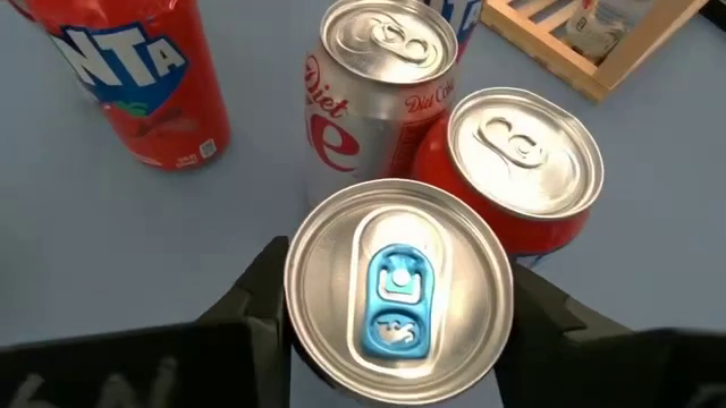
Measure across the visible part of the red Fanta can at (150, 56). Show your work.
True size ≈ 6.2 cm
Edges: (95, 96), (200, 21)
Size in pixels = √((200 − 95)² + (96 − 21)²) = 129 px
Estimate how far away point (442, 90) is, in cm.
13.8
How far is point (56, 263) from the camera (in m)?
0.192
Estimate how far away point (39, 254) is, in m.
0.192
